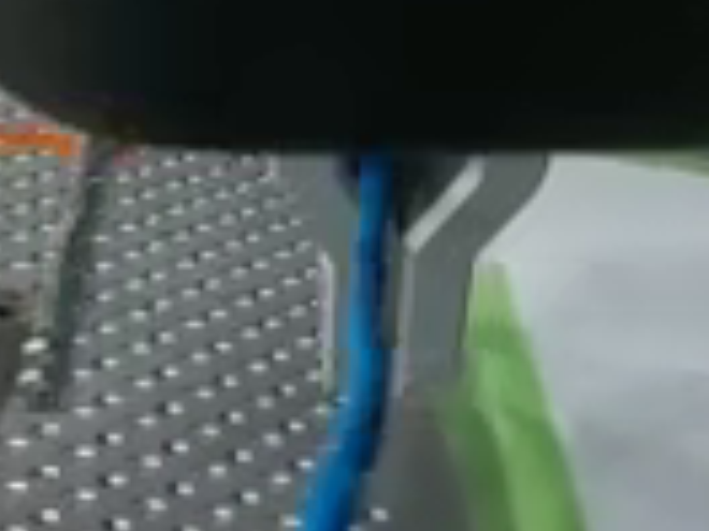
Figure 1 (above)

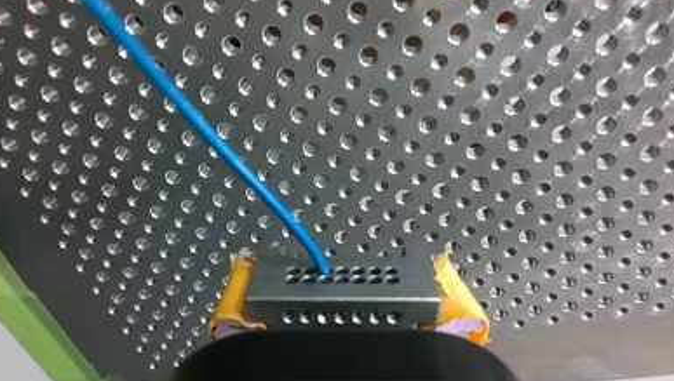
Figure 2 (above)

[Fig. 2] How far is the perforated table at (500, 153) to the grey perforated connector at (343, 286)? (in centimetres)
Approximately 17.6 centimeters.

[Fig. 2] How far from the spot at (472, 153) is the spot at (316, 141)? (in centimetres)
Somewhere around 8.0 centimeters.

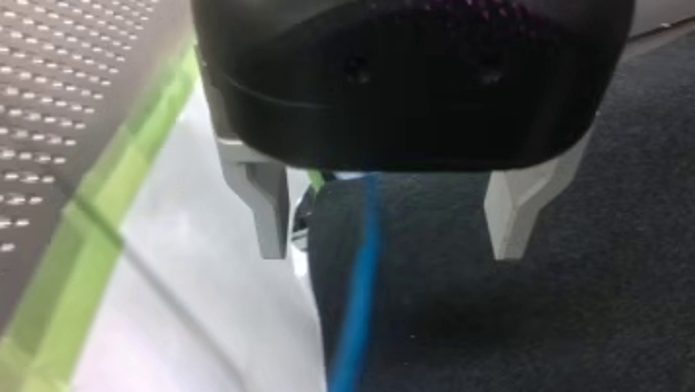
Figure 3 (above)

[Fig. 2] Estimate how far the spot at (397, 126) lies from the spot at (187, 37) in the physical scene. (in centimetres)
It's about 10.7 centimeters.

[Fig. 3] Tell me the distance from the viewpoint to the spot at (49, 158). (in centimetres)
38.0 centimeters from the camera.

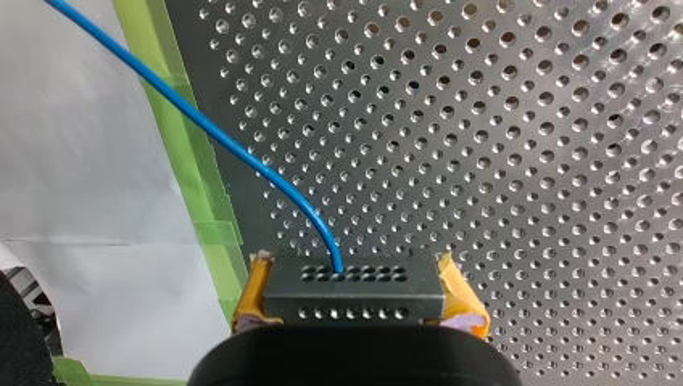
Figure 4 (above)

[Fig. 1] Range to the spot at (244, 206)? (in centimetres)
Approximately 64.0 centimeters.

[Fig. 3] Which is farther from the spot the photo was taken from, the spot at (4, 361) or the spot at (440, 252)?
That would be the spot at (440, 252).

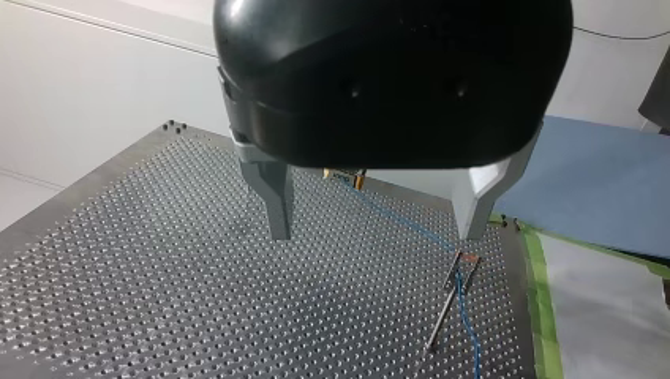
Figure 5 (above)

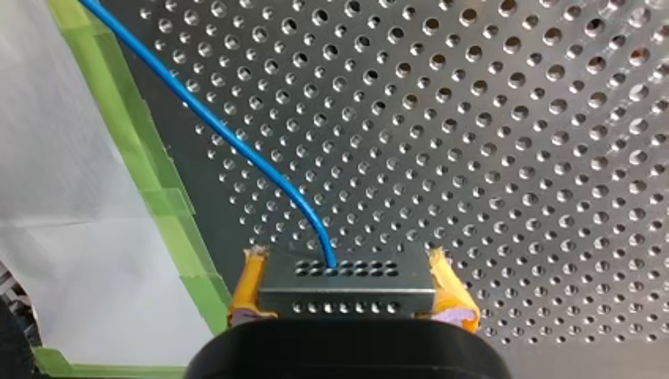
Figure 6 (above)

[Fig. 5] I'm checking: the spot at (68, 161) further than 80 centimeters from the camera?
yes

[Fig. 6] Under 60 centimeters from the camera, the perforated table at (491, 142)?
yes

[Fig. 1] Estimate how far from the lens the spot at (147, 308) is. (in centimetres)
The spot at (147, 308) sits about 55.6 centimeters away.

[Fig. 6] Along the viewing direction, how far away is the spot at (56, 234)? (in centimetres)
Roughly 46.7 centimeters.

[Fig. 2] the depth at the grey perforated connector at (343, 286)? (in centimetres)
11.2 centimeters.

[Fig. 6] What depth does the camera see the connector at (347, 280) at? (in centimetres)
Approximately 11.2 centimeters.

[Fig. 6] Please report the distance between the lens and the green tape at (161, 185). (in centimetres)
The green tape at (161, 185) sits about 37.7 centimeters away.

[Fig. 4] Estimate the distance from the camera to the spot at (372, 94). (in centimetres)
Around 32.9 centimeters.

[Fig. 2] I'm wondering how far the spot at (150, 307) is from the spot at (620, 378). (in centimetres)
approx 31.9 centimeters

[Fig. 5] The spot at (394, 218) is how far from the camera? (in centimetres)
It's about 95.3 centimeters away.

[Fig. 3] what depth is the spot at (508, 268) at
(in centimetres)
71.9 centimeters, roughly.

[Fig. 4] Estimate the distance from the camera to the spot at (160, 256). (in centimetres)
It's roughly 47.0 centimeters from the lens.

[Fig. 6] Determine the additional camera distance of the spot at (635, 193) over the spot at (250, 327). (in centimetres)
It's 20.1 centimeters farther away.

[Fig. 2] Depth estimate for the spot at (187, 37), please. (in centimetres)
Around 24.3 centimeters.

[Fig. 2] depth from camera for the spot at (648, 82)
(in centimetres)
It's roughly 23.8 centimeters from the lens.

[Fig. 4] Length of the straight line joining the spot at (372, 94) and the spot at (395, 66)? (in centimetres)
Best guess: 2.4 centimeters.

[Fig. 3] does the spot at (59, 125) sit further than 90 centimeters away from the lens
no

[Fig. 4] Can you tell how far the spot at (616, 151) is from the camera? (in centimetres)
Depth: 31.6 centimeters.

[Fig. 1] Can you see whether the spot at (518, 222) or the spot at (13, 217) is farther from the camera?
Looks like the spot at (518, 222).

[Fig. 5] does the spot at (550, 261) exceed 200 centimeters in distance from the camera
no

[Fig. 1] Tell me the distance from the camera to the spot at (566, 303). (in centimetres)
65.3 centimeters or so.

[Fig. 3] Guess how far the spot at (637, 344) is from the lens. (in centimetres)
The depth is 61.6 centimeters.

